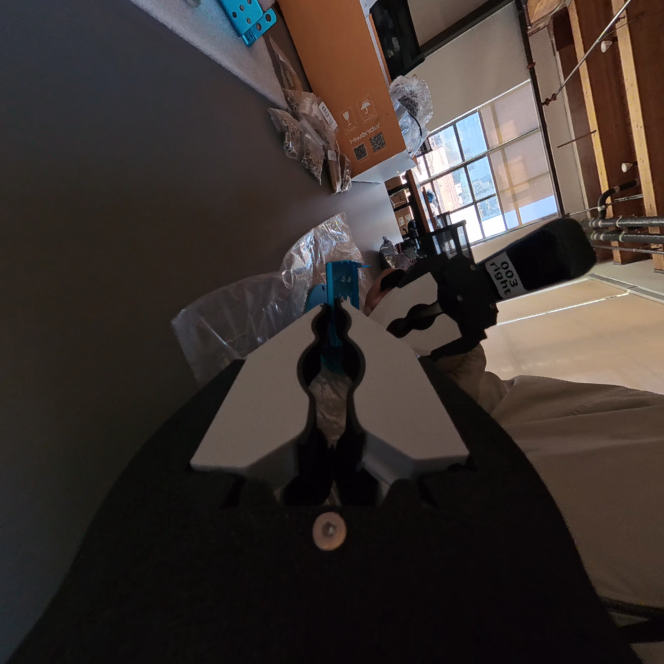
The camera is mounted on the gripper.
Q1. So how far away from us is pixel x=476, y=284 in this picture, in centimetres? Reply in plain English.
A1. Along the camera's viewing axis, pixel x=476, y=284 is 26.5 cm out.

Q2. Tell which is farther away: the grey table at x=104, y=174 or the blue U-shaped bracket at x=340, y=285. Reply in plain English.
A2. Of the two, the grey table at x=104, y=174 and the blue U-shaped bracket at x=340, y=285, the farther is the blue U-shaped bracket.

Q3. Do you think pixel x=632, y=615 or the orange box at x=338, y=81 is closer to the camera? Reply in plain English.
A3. For pixel x=632, y=615 versus the orange box at x=338, y=81, closer to the camera is pixel x=632, y=615.

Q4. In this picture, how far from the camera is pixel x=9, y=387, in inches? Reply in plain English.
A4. Along the camera's viewing axis, pixel x=9, y=387 is 2.9 in out.

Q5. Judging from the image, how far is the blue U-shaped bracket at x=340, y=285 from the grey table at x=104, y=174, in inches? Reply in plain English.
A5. The Euclidean distance from the blue U-shaped bracket at x=340, y=285 to the grey table at x=104, y=174 measures 4.1 in.

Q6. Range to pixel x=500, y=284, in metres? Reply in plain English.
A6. Pixel x=500, y=284 has a depth from the camera of 0.261 m.

